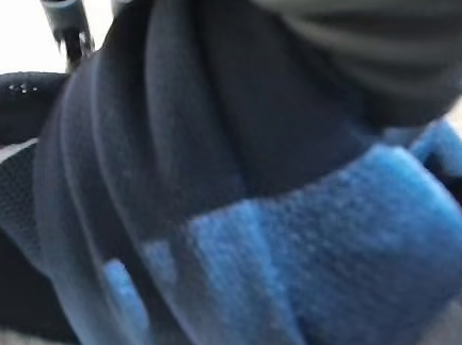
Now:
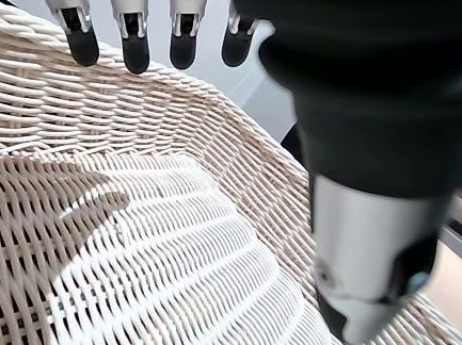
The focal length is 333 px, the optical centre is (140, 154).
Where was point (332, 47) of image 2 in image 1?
on the gripper
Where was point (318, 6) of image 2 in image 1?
on the gripper
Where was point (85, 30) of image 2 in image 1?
moved
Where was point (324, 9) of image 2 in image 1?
on the gripper
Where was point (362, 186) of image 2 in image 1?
on the gripper
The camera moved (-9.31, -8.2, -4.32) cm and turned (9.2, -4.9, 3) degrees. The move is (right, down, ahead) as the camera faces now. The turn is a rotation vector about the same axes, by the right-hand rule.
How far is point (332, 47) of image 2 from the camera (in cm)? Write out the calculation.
In image 1: it moves with the camera, so can't triangulate
Depth ≈ 5.1 cm
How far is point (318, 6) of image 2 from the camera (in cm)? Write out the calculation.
In image 1: it moves with the camera, so can't triangulate
Depth ≈ 4.9 cm
